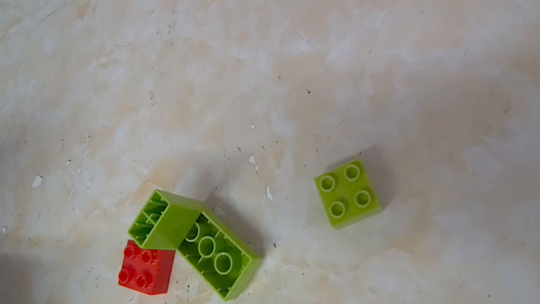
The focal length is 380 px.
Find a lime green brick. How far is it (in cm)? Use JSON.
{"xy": [167, 215], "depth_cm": 23.6}
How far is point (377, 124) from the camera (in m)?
0.256
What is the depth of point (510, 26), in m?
0.238
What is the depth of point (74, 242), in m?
0.334
